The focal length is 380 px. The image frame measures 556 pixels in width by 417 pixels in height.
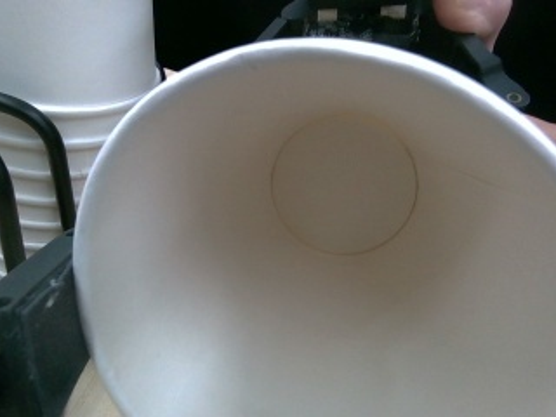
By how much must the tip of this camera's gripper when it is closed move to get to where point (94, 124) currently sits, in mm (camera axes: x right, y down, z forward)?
(-75, -40, 29)

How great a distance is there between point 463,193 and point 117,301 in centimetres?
7.4

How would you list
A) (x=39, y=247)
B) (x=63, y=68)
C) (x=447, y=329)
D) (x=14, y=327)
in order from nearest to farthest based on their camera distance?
1. (x=14, y=327)
2. (x=447, y=329)
3. (x=63, y=68)
4. (x=39, y=247)

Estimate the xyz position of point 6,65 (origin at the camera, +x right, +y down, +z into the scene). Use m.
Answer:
(-0.092, -0.049, 0.122)

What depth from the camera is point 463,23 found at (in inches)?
6.45

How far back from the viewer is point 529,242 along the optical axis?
2.54 inches

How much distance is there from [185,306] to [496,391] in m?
0.065

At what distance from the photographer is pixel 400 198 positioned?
114 mm

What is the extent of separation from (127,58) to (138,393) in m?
0.124

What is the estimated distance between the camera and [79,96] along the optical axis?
5.29 inches

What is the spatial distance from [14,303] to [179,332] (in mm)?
37

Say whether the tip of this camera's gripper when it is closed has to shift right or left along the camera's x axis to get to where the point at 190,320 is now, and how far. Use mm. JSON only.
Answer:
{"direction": "left", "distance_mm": 24}

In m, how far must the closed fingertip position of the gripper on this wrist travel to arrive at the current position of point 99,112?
0.089

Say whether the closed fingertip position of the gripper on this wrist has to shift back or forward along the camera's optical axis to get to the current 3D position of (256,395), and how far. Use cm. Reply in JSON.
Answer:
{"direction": "back", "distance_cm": 2.6}

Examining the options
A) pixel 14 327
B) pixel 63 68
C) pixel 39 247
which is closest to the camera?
pixel 14 327

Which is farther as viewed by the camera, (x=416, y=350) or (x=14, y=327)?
(x=416, y=350)

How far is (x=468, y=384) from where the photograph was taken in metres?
0.075

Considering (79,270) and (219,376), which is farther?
(219,376)

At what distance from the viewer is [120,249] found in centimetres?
7.1

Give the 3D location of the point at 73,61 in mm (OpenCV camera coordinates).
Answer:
(-72, -52, 129)

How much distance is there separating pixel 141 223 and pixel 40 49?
0.300 ft

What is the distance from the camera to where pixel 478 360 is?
75 millimetres

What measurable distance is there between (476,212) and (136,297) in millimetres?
71

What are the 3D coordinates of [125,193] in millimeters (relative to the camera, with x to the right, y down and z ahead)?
(-27, -3, 67)

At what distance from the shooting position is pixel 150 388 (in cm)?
7.5

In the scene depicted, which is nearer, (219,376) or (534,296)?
(534,296)

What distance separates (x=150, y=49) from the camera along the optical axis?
0.525 ft
